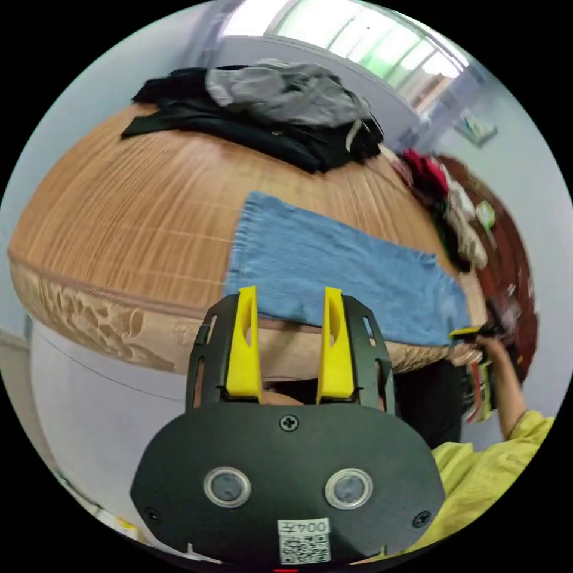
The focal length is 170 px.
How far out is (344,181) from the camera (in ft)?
2.26

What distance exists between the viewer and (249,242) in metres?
0.37

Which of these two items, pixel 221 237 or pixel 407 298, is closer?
pixel 221 237

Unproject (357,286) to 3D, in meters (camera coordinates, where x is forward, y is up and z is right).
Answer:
(0.453, 0.015, 0.197)

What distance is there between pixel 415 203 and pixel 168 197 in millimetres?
1736

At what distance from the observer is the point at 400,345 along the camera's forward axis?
47.2 cm

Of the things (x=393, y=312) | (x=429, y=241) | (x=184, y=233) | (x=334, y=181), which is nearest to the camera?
(x=184, y=233)

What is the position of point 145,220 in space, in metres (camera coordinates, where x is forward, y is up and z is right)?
(0.297, 0.172, -0.345)

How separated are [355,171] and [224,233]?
0.91 metres

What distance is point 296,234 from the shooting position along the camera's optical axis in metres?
0.42

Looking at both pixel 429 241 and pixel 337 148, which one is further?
pixel 429 241

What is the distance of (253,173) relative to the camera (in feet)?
1.55

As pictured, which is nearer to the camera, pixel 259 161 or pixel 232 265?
pixel 232 265

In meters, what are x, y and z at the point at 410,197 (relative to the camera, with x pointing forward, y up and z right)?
(1.119, 0.831, 1.080)

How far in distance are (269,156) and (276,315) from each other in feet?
2.07

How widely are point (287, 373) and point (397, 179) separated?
5.772ft

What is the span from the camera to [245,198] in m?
0.42

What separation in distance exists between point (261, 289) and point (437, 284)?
85.6 centimetres

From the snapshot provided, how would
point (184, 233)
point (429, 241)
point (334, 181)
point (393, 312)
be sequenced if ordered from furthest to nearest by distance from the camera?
point (429, 241) → point (334, 181) → point (393, 312) → point (184, 233)

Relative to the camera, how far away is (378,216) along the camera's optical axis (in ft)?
2.28

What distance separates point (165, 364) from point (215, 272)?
24.5 centimetres

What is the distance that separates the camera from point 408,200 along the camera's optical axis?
3.478ft

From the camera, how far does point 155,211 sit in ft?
1.03
